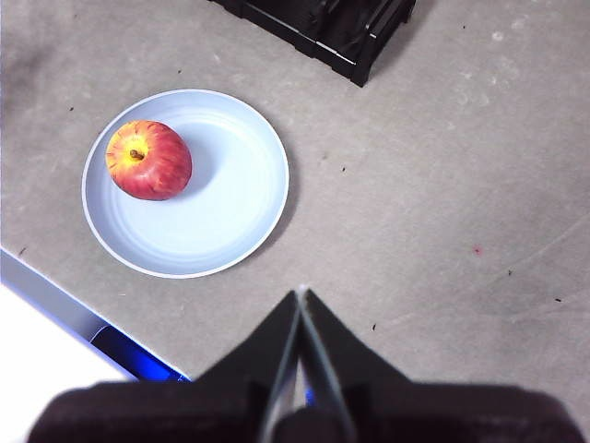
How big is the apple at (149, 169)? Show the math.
True size: about 7.0 cm
Endpoints: (149, 121), (149, 199)
Apparent size = 199 - 121 = 78 px
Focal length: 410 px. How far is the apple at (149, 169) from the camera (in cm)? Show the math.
Distance = focal length * true size / apparent size = 410 * 7.0 / 78 = 36.8 cm
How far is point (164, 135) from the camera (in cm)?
37.2
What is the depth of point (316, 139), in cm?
45.4
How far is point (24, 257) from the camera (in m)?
0.400
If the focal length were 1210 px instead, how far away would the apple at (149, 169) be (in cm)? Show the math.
Distance = focal length * true size / apparent size = 1210 * 7.0 / 78 = 108.6 cm
